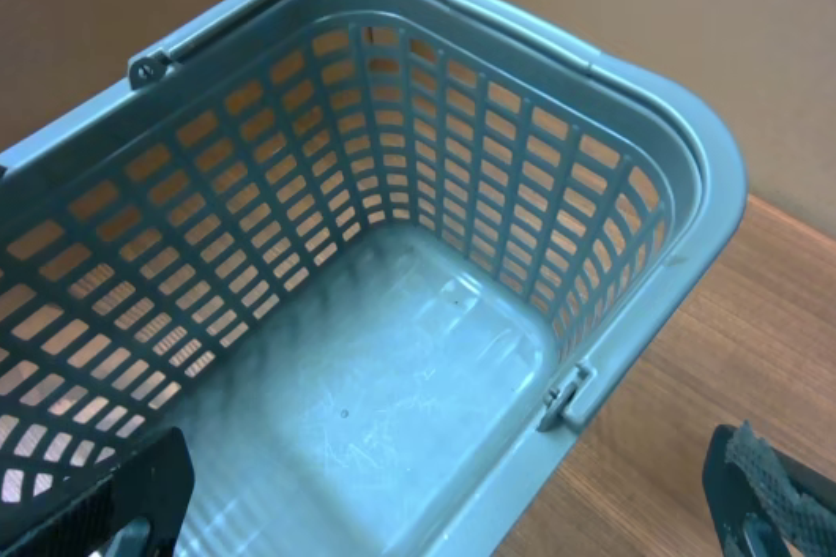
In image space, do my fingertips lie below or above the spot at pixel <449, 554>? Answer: above
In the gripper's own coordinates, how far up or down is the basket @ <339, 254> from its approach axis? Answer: 13.1 centimetres down
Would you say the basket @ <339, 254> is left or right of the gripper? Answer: left
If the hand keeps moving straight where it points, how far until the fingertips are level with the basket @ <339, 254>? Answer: 38.5 centimetres
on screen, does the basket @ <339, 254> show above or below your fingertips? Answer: above
